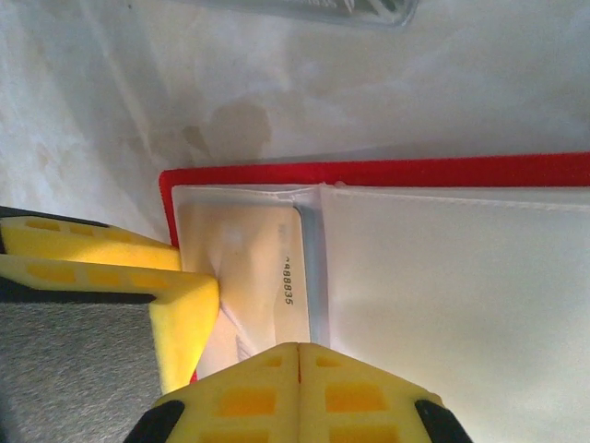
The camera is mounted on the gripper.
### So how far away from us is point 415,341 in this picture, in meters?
0.088 meters

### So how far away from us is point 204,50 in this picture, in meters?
0.114 meters

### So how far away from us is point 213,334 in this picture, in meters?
0.138 meters

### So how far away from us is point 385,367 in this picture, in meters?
0.095 meters

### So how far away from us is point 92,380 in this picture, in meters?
0.084 meters

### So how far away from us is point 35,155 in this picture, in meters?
0.209 meters

